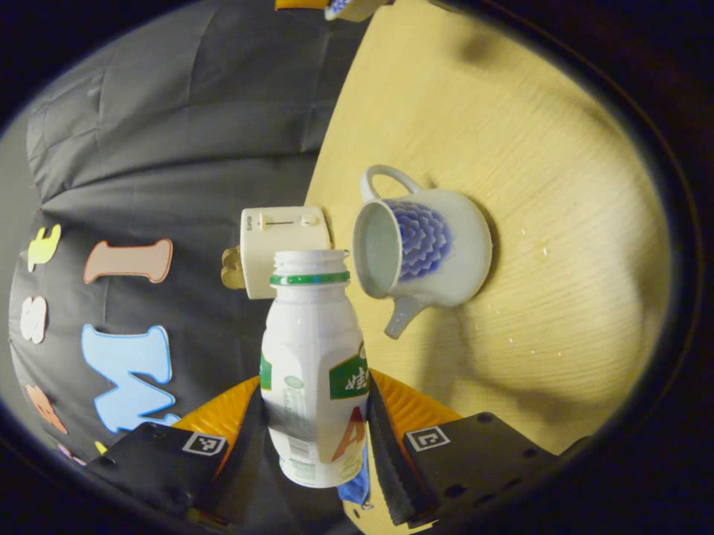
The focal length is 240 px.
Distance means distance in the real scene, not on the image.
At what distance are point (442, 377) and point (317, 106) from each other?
721 millimetres

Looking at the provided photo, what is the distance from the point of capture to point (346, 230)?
0.383 meters

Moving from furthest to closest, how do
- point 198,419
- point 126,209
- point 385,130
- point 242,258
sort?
1. point 126,209
2. point 242,258
3. point 385,130
4. point 198,419

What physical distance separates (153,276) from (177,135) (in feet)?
1.662

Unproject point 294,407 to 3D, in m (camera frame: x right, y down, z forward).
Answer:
(-0.025, 0.072, 0.088)

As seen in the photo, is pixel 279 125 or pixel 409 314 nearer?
pixel 409 314

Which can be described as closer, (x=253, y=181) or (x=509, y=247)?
(x=509, y=247)

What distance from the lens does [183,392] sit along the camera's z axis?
369mm

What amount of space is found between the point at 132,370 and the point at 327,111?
94.1 cm

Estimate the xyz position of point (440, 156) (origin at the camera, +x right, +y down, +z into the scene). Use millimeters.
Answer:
(83, -116, 191)

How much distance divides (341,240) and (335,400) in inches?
13.23

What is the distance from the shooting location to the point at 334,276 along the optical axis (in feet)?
0.333

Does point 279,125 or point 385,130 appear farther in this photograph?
point 279,125

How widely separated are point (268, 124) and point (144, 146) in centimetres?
43.7

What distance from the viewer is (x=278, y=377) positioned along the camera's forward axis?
3.58 inches

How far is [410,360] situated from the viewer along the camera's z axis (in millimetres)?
246

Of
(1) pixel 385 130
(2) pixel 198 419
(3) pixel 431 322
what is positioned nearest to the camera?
(2) pixel 198 419

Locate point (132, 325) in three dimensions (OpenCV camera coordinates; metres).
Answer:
(-0.556, 0.167, 0.385)

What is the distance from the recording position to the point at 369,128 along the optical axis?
11.60 inches

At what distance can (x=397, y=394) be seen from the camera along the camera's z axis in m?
0.105

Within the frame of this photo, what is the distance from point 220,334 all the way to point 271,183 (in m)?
0.536

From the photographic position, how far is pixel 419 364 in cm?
23.2

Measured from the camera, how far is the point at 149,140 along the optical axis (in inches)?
17.17
